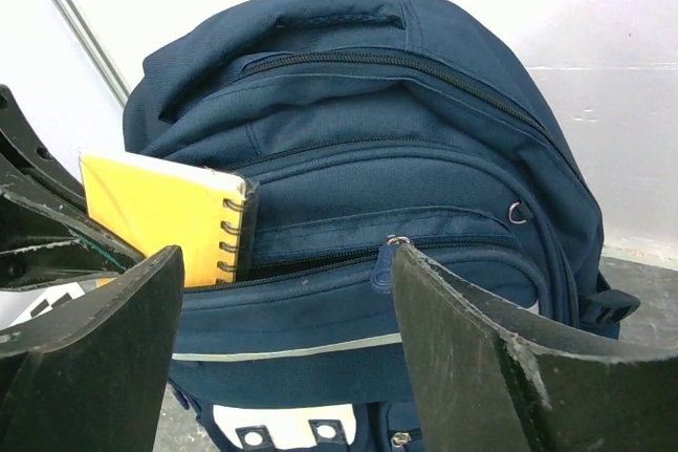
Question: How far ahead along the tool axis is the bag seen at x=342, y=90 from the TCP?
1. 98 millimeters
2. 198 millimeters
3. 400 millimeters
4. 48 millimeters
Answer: 1. 98 millimeters

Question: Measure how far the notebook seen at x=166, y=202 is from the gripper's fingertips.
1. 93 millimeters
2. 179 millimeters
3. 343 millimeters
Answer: 1. 93 millimeters

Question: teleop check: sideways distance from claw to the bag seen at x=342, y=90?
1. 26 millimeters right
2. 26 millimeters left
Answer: 1. 26 millimeters right

